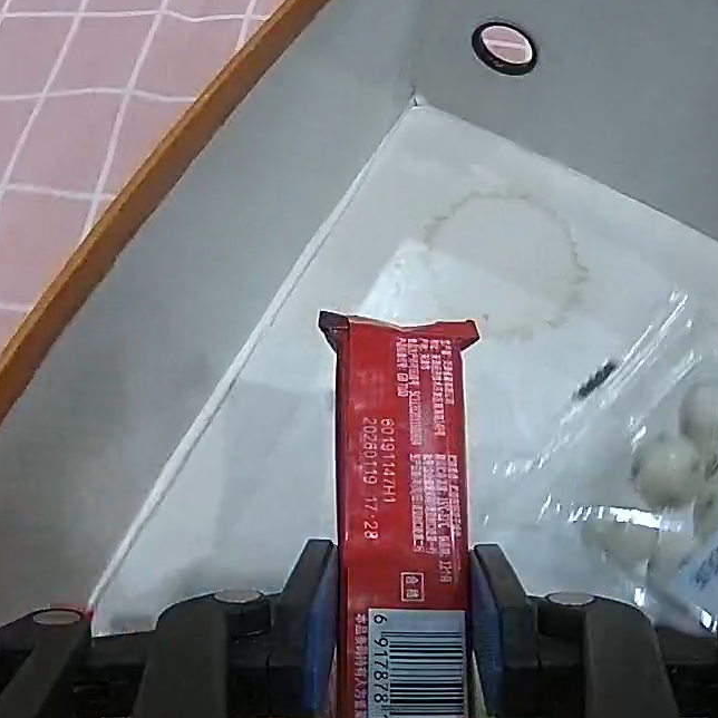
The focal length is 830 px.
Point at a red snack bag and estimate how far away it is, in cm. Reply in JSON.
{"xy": [398, 379], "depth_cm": 16.3}
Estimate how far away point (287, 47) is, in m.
0.179
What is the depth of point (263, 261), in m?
0.239
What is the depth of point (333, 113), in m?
0.234
